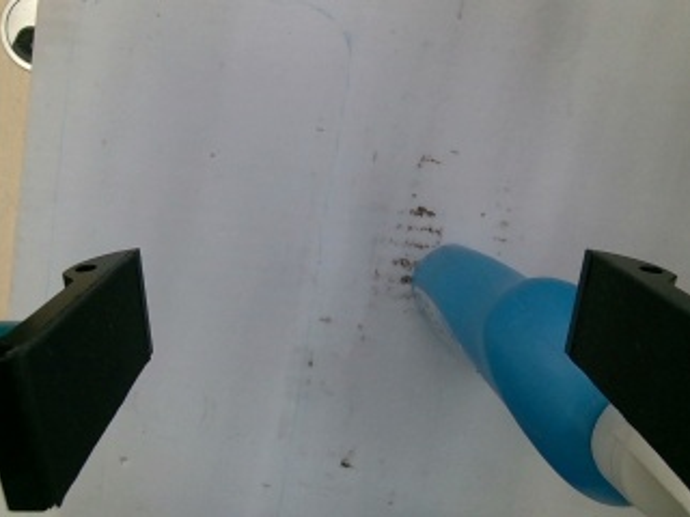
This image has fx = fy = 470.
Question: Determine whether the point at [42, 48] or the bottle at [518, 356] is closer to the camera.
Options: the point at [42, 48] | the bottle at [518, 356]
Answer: the bottle at [518, 356]

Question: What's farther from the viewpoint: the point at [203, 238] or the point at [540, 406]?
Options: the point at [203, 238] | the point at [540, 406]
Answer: the point at [203, 238]

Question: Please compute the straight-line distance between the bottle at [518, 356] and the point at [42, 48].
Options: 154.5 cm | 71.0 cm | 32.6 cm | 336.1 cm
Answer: 32.6 cm

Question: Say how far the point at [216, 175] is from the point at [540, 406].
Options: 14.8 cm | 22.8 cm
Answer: 22.8 cm

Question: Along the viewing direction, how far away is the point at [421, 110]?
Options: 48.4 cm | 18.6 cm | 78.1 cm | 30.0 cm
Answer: 30.0 cm

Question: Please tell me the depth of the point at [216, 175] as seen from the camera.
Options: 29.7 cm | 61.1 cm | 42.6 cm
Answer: 29.7 cm

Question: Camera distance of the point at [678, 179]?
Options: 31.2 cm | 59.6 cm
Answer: 31.2 cm

